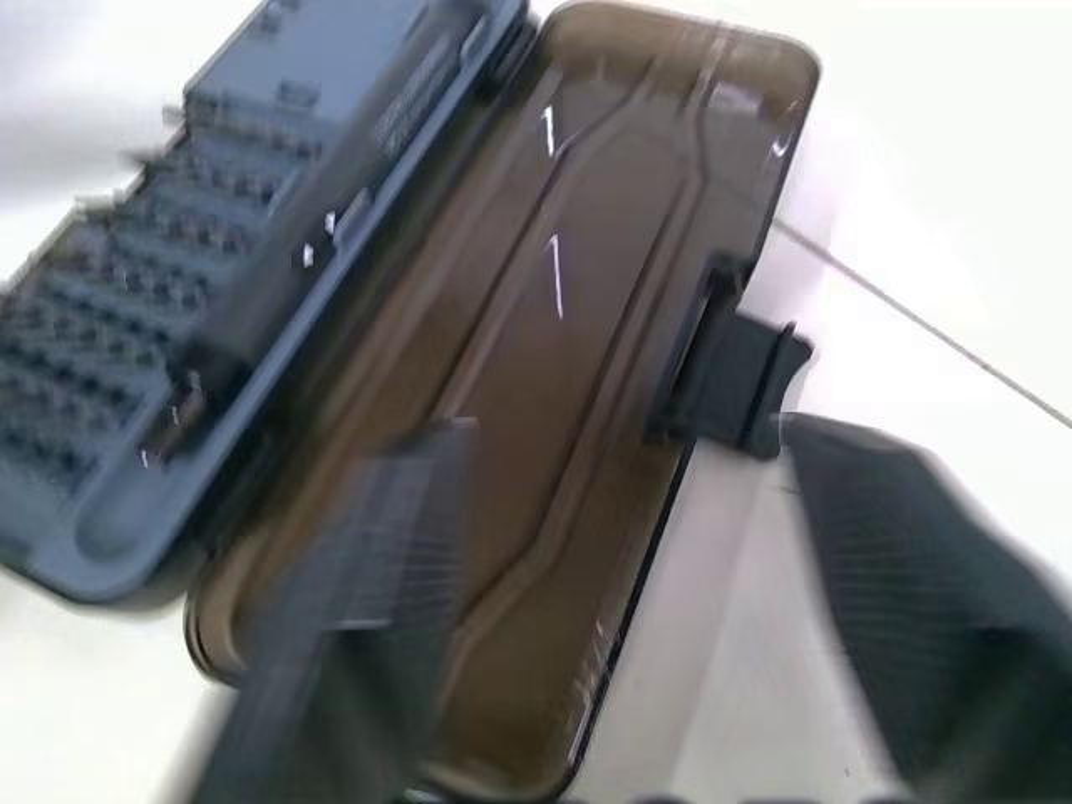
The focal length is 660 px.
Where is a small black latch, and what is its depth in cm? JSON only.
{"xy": [731, 369], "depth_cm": 14.8}
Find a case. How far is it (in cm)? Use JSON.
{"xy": [526, 283], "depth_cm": 16.2}
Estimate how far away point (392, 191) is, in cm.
16.4
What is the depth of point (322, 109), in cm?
17.3
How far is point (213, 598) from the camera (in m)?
0.133
